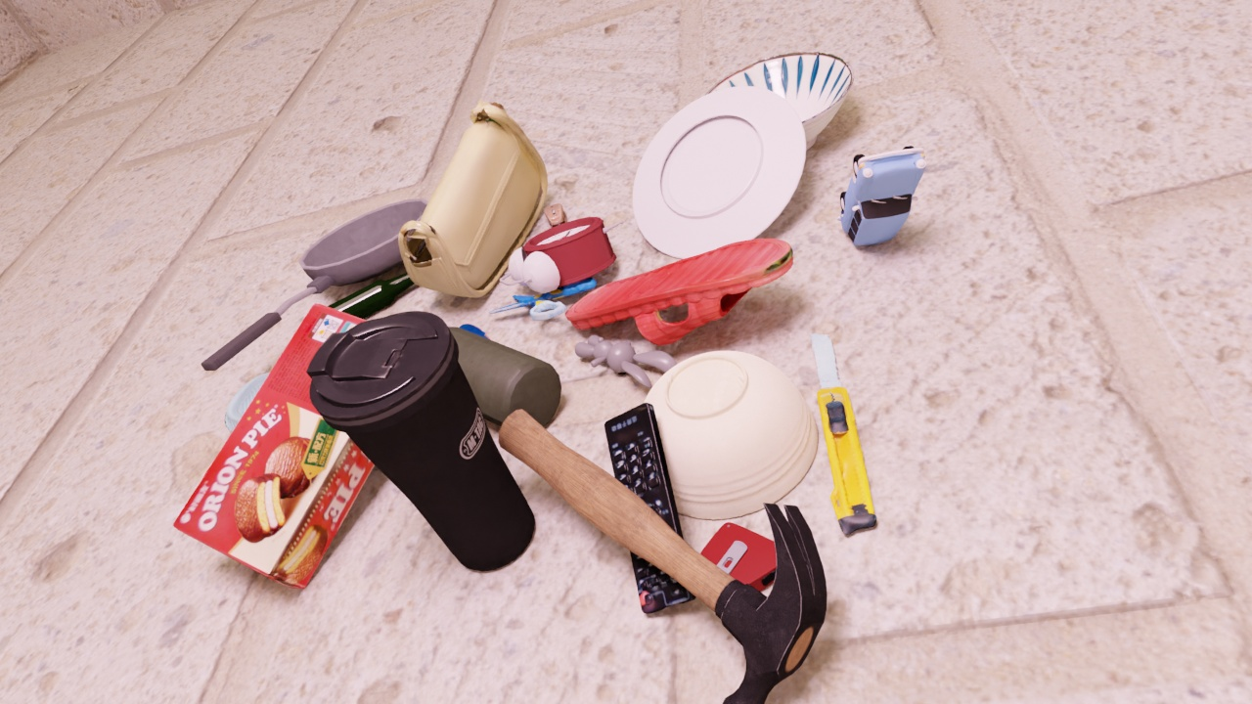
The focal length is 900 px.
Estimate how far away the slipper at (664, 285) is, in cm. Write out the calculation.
Edge pixels: (572, 325), (792, 255)
Real size parallel to the image plane: about 22.0 cm
Apparent size = sqrt((792 - 572)^2 + (325 - 255)^2) = 231 px
Depth = focal length * real size / apparent size = 900 * 22.0 / 231 = 85.7 cm
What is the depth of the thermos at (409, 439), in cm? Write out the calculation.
Edge pixels: (371, 319), (483, 572)
Real size parallel to the image plane: about 21.0 cm
Apparent size = sqrt((483 - 371)^2 + (572 - 319)^2) = 277 px
Depth = focal length * real size / apparent size = 900 * 21.0 / 277 = 68.2 cm
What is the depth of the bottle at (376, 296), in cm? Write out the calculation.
Edge pixels: (339, 310), (408, 276)
Real size parallel to the image plane: about 9.3 cm
Apparent size = sqrt((408 - 339)^2 + (310 - 276)^2) = 77 px
Depth = focal length * real size / apparent size = 900 * 9.3 / 77 = 108.7 cm
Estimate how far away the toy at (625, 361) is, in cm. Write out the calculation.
Edge pixels: (588, 338), (668, 370)
Real size parallel to the image plane: about 8.2 cm
Apparent size = sqrt((668 - 588)^2 + (370 - 338)^2) = 86 px
Depth = focal length * real size / apparent size = 900 * 8.2 / 86 = 85.8 cm
